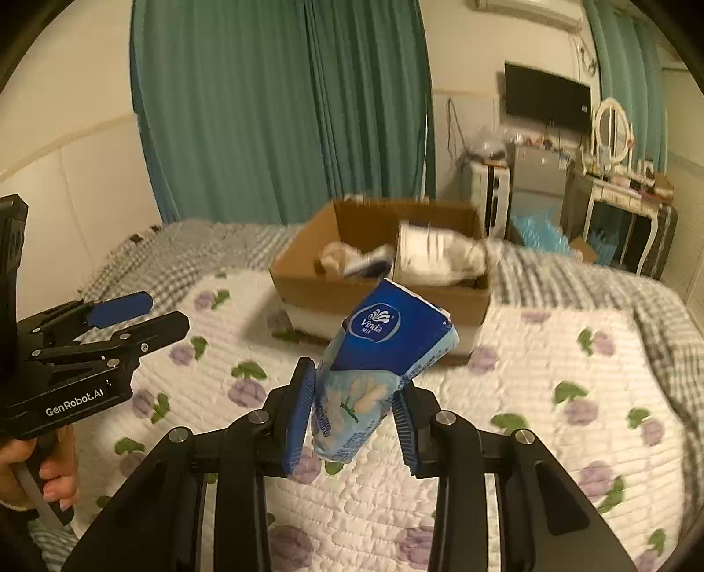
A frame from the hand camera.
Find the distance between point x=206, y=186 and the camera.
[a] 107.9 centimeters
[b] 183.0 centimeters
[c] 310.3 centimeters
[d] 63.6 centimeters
[a]
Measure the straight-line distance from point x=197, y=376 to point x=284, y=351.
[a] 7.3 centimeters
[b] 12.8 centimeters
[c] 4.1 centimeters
[b]
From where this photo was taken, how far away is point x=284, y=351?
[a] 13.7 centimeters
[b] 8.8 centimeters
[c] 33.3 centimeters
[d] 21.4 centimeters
[c]
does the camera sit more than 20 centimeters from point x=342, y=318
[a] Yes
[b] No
[a]
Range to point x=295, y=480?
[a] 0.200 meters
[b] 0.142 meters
[a]
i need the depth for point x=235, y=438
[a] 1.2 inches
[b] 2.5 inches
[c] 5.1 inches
[b]
